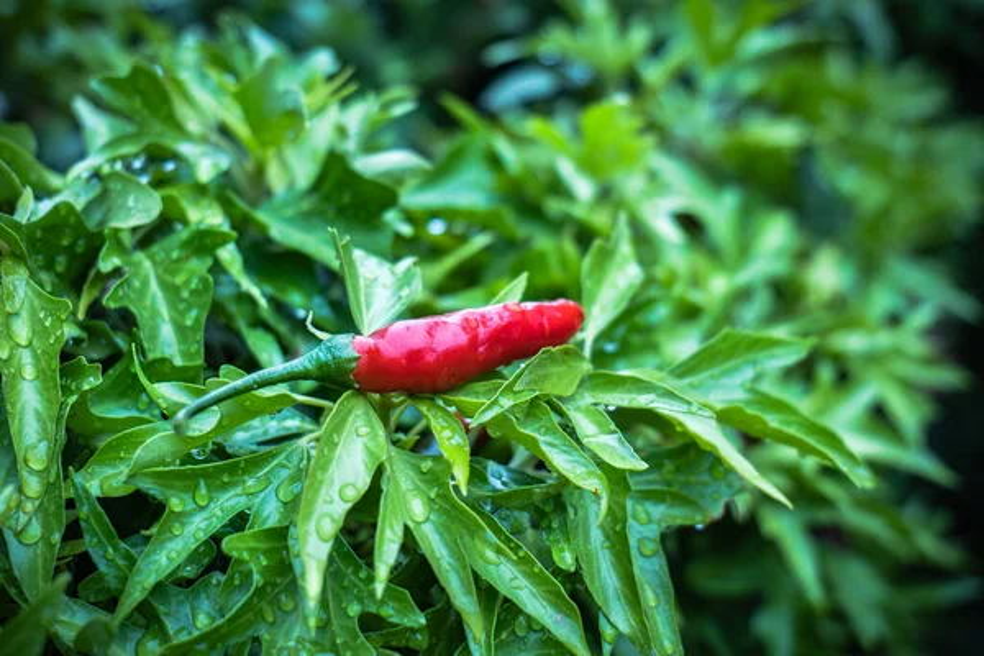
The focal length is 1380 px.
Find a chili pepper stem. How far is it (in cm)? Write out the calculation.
Location: (289, 371)
Endpoints: (174, 415), (355, 351)
Size in pixels = √((355 - 174)² + (415 - 351)²) = 192 px
Real size ≈ 3.5 cm
Depth = focal length · real size / size in pixels = 1380 · 3.5 / 192 = 25.2 cm
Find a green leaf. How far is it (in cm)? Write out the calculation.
Location: (337, 482)
Endpoints: (310, 604), (363, 396)
Size in pixels = √((363 - 310)² + (604 - 396)²) = 215 px
Real size ≈ 3.8 cm
Depth = focal length · real size / size in pixels = 1380 · 3.8 / 215 = 24.4 cm
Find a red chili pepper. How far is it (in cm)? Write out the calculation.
Location: (417, 353)
Endpoints: (174, 419), (581, 317)
Size in pixels = √((581 - 174)² + (419 - 317)²) = 420 px
Real size ≈ 8.0 cm
Depth = focal length · real size / size in pixels = 1380 · 8.0 / 420 = 26.3 cm
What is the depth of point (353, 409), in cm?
25.3
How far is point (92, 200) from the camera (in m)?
0.294
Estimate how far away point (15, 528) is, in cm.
24.3
